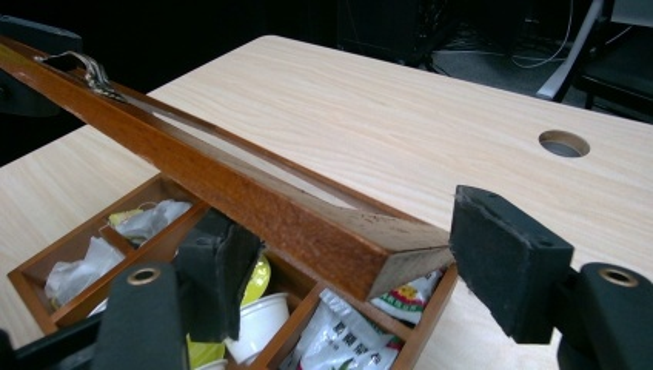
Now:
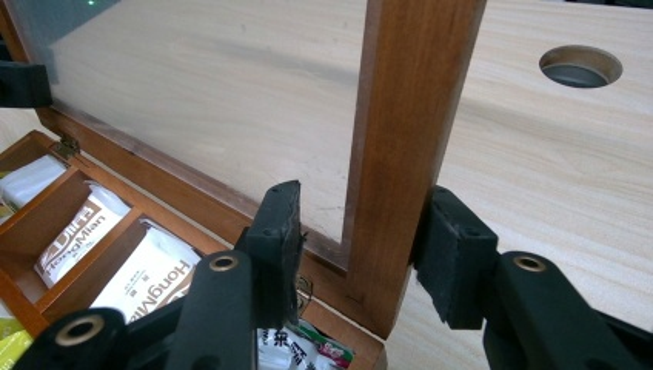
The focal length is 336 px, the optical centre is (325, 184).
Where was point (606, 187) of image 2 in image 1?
[578, 213]
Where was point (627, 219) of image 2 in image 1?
[590, 231]
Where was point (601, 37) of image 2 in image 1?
[577, 128]
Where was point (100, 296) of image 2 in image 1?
hidden
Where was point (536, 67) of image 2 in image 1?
[537, 140]
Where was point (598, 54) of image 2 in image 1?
[575, 138]
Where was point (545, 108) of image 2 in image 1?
[542, 166]
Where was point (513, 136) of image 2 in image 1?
[522, 180]
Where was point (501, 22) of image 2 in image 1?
[513, 109]
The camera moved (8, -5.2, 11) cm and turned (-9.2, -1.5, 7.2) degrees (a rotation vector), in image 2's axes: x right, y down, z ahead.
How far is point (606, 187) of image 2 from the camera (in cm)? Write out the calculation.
Match in image 1: (578, 213)
Lens distortion: small
With the camera's turn undone = (578, 213) rotated by (9.2, 1.5, -7.2) degrees = (592, 126)
Parallax in y = 126 - 187 = -61 px
Pixels from centre = 126 - 184 = -58 px
Depth = (focal length * move down - pixels from centre * move ahead) / parallax = (336 * (-5.2) - (-58) * 11) / (-61) = (-1747.2 - (-638)) / (-61) = -1109.2 / (-61) = 18.2 cm
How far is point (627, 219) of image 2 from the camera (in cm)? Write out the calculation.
Match in image 1: (590, 231)
Lens distortion: small
With the camera's turn undone = (590, 231) rotated by (9.2, 1.5, -7.2) degrees = (605, 143)
Parallax in y = 143 - 219 = -76 px
Pixels from centre = 143 - 184 = -41 px
Depth = (focal length * move down - pixels from centre * move ahead) / parallax = (336 * (-5.2) - (-41) * 11) / (-76) = (-1747.2 - (-451)) / (-76) = -1296.2 / (-76) = 17.1 cm
